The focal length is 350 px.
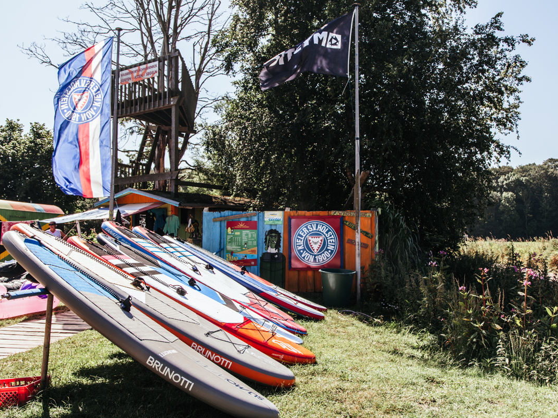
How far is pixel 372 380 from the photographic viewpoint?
3.85 metres

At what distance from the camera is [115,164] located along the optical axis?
1279 centimetres

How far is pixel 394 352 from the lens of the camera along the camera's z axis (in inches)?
191

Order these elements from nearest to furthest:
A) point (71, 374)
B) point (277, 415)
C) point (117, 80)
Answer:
point (277, 415), point (71, 374), point (117, 80)

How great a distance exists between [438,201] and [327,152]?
14.7ft

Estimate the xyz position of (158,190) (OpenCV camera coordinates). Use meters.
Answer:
(-6.02, -0.93, 17.91)

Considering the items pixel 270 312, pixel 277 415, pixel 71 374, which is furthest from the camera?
pixel 270 312

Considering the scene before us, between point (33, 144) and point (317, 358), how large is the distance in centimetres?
2757

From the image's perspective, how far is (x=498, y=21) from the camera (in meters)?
12.0

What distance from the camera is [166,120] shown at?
56.0 feet

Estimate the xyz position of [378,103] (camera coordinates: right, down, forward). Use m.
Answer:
(3.51, -3.71, 12.21)

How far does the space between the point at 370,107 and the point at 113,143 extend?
840 centimetres

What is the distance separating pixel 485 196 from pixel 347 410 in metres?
12.8

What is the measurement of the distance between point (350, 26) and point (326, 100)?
552 cm

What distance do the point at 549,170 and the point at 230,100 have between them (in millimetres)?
60207

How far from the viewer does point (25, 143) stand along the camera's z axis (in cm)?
2493

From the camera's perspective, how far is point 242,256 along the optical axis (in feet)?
31.2

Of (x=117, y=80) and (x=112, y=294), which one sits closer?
(x=112, y=294)

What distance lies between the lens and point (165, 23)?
68.9ft

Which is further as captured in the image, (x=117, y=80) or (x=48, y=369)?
(x=117, y=80)

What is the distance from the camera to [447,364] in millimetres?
4438

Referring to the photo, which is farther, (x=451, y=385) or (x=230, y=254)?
(x=230, y=254)

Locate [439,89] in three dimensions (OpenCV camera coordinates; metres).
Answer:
(5.26, -3.92, 11.37)
